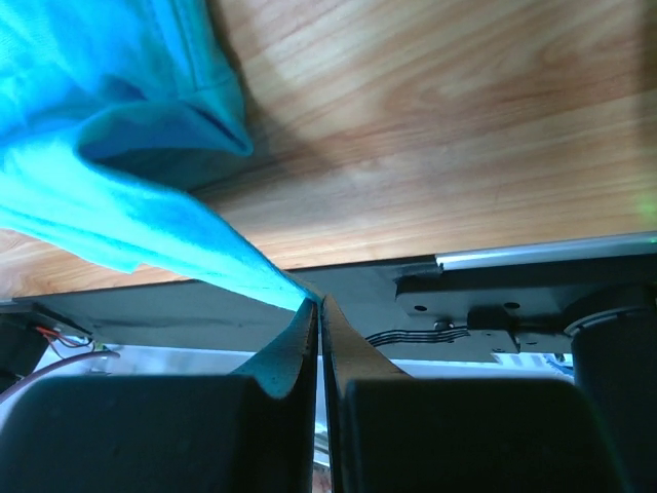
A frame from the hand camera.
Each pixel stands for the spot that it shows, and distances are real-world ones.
Please give distance of point 497,76 from point 384,313. It comes to 16.1 cm.
Taking 20 cm as the threshold, is point 497,76 beyond it from the camera? no
Could you work out the distance between point 168,214 and point 427,71? Estimated: 10.5 cm.
What's the as-the-crow-flies distance from point 361,41 to point 69,241? My estimate is 20.2 cm.
